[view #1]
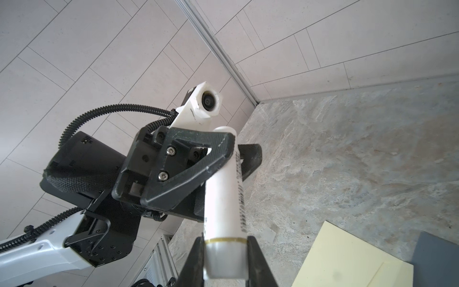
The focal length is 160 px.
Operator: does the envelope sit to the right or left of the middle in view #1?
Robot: right
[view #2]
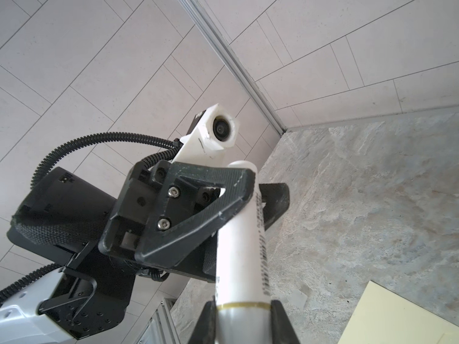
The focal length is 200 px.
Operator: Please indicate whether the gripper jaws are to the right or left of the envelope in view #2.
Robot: left
